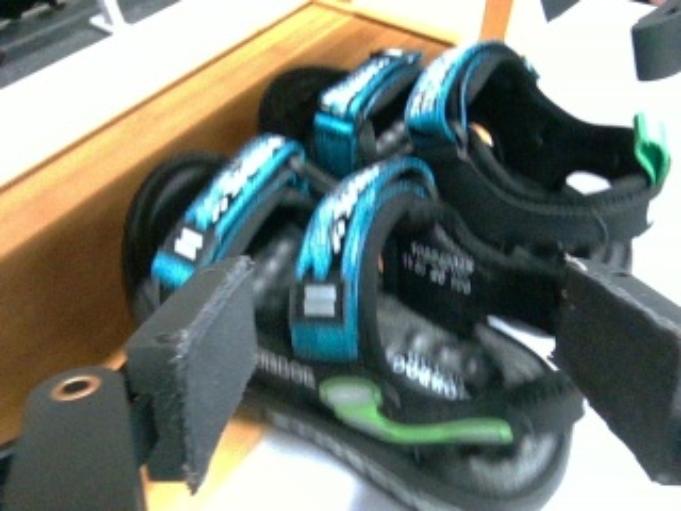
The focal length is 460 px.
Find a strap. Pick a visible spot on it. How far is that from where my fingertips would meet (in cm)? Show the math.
Where the fingertips would meet: at (408, 282), depth ≈ 11.2 cm
Strap: at (239, 199), depth ≈ 16.1 cm
Ahead = object depth - fingertip depth = 16.1 - 11.2 = 4.9 cm
Right of the fingertips ≈ -5.4 cm
Down from the fingertips ≈ -2.6 cm
Straight-line distance = √(ahead² + right² + down²) = √(4.9² + (-5.4)² + (-2.6)²) = 7.7 cm
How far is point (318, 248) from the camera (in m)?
0.141
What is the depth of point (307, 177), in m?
0.178
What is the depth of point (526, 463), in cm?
14.2
